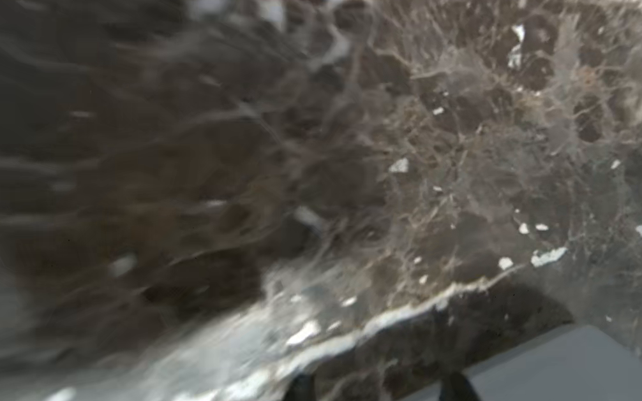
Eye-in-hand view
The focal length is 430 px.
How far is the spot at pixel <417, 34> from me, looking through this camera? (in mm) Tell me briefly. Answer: Somewhere near 108mm.
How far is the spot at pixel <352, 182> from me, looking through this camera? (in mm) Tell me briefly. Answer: Somewhere near 116mm.
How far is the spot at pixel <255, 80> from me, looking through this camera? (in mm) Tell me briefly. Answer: Somewhere near 98mm.
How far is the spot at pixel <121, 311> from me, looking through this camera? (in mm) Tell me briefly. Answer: Somewhere near 105mm.
